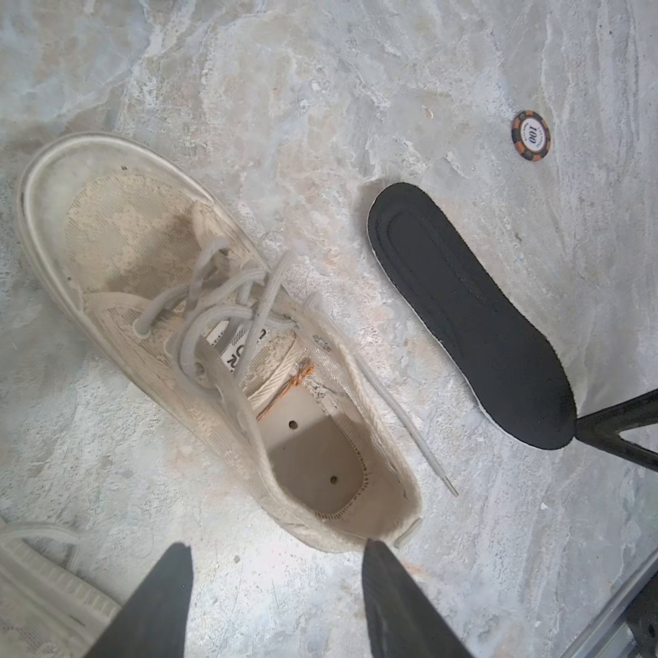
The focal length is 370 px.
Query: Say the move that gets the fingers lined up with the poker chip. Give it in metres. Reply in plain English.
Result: Move the gripper 0.211 meters to the right and 0.091 meters up.
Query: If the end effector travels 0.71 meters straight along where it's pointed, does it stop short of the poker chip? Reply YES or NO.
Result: NO
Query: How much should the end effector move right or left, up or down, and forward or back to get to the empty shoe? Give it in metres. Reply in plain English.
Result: The empty shoe is 0.028 meters to the left, 0.019 meters up and 0.075 meters forward.
